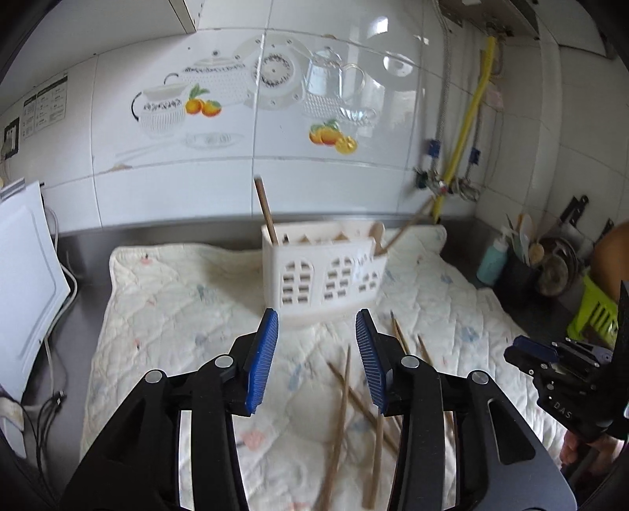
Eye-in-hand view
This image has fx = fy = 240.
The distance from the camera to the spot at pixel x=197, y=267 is 418mm.
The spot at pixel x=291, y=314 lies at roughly 349mm from the camera.
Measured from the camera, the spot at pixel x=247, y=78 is 319mm away.
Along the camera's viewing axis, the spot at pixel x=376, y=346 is 87mm out.
